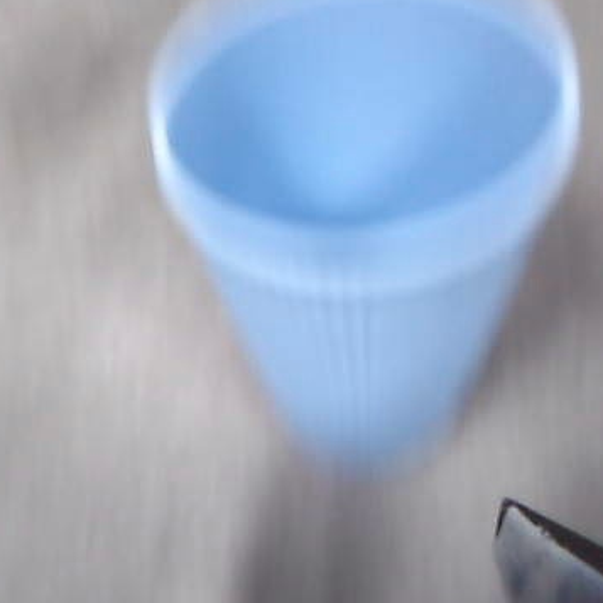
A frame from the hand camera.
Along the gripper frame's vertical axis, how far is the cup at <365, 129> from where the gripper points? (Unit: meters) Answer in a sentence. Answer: For the arm to point straight at the cup at <365, 129>, its up/down shift in the end effector's frame is 0.060 m up.
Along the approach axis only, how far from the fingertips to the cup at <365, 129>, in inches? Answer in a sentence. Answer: For the fingertips to be even with the cup at <365, 129>, the arm must advance 3.3 in.
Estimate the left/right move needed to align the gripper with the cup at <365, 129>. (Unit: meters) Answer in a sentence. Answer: Measured sideways from the fingers, the position of the cup at <365, 129> is 0.033 m right.
